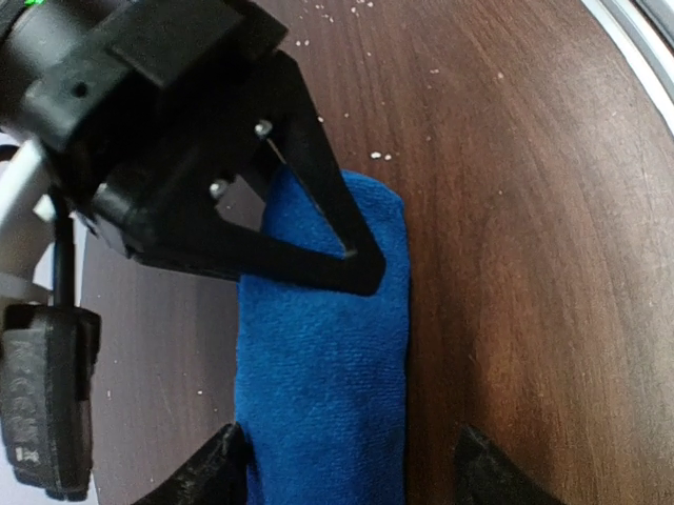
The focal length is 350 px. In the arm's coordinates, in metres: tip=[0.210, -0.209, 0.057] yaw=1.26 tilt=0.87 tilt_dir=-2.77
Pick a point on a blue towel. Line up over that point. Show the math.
Blue towel: pixel (321, 352)
Where the gripper would land: (356, 444)
Error right in the picture ≈ -0.009 m
Error up in the picture ≈ 0.028 m
Picture right, in the arm's axes = (cos(yaw), sin(yaw)) = (cos(1.26), sin(1.26)) = (0.306, 0.952)
Picture up, in the arm's axes = (-sin(yaw), cos(yaw)) = (-0.952, 0.306)
Move = error right × picture right + error up × picture up = -0.009 × (0.306, 0.952) + 0.028 × (-0.952, 0.306) = (-0.029, 0.000) m
New position = tip + move = (0.210, -0.209) + (-0.029, 0.000) = (0.181, -0.209) m
Distance to move = √((-0.029)² + 0.000²) = 0.029 m
Lined up before moving (within 0.02 m)? 0.029 ≥ 0.02, so no
